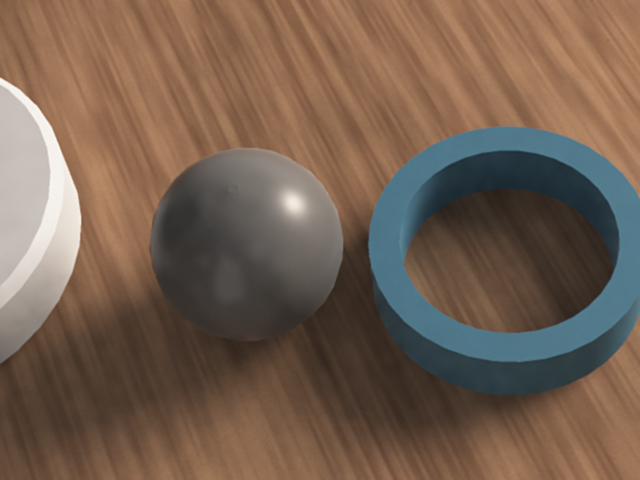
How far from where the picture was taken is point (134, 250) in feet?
1.792

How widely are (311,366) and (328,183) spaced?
3.11 inches

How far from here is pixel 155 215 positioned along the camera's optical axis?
0.494 m

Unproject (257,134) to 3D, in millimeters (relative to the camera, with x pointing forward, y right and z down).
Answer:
(571, -25, -41)

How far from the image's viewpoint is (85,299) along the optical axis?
21.11 inches

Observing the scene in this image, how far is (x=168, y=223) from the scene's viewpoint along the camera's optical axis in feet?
1.581

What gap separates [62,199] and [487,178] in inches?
6.15

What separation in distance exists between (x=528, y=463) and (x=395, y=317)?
0.217 ft

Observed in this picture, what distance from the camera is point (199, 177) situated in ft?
1.584

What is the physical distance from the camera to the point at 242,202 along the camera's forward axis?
47.3 centimetres

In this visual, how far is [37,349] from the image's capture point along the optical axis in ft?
1.727

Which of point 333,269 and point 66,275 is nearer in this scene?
point 333,269

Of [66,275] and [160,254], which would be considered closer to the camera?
[160,254]

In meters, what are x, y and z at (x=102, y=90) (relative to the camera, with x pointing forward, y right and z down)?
(0.591, -0.088, -0.061)

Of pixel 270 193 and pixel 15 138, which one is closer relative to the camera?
pixel 270 193

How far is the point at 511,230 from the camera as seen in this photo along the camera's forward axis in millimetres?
536

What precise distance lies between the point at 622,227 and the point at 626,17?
0.121 meters

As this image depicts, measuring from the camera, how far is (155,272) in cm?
49.4

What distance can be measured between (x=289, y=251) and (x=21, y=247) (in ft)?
0.331

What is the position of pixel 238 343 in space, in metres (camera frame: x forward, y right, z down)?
(0.520, -0.029, 0.037)

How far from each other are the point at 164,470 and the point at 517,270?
0.145 m
